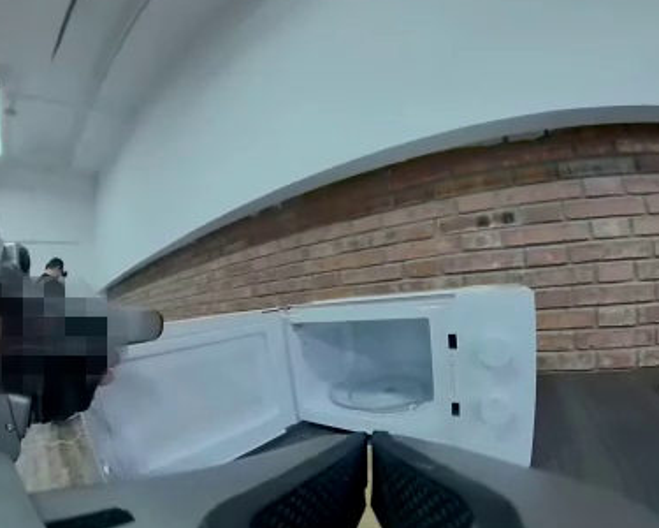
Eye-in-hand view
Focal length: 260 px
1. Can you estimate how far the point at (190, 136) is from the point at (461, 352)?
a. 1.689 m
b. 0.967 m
a
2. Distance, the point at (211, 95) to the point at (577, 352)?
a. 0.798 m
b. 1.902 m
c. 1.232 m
b
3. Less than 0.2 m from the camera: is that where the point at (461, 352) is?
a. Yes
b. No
b
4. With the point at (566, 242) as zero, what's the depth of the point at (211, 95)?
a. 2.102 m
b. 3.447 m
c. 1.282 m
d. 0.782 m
d
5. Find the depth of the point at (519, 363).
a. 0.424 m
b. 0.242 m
b
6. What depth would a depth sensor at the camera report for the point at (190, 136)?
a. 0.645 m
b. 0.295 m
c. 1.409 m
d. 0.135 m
c
